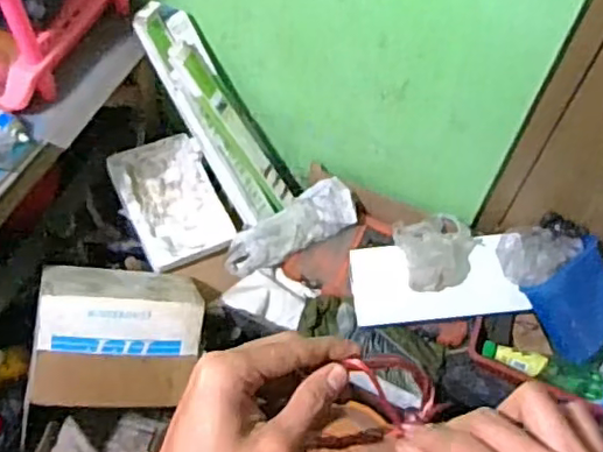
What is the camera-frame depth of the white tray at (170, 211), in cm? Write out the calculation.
Edge pixels: (142, 145), (195, 261)
Actual span across the view ≈ 25.9 cm
Apparent span = √((195 - 142)² + (261 - 145)²) = 128 px
Focal length ≈ 690 px
Depth = focal length · actual span / apparent span = 690 · 25.9 / 128 = 139.6 cm
